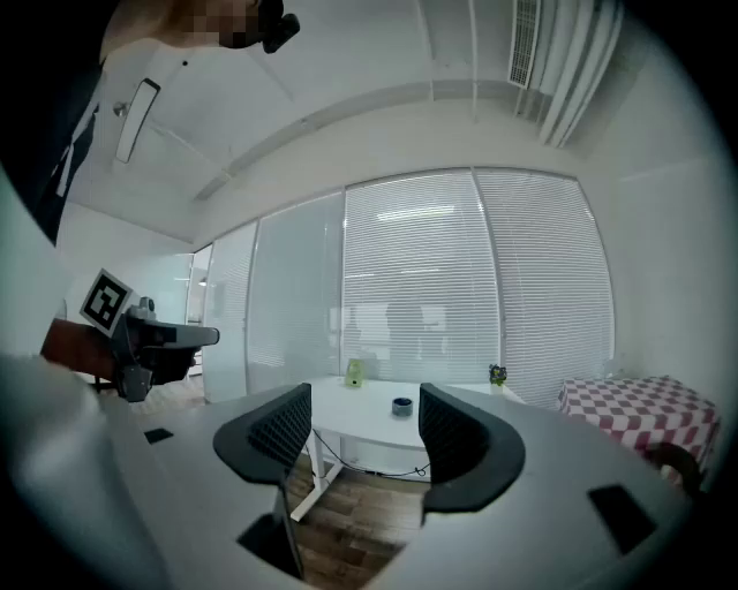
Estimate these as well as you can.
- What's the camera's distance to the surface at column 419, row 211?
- 1.10 metres
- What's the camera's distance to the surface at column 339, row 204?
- 1.29 metres
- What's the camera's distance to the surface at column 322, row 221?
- 1.32 metres
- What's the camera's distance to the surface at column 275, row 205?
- 1.50 metres
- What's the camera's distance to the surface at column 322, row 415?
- 0.56 metres
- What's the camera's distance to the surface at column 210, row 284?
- 1.71 metres
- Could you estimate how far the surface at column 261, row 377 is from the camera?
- 1.30 metres
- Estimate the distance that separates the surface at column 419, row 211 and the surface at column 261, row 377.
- 1.84 metres
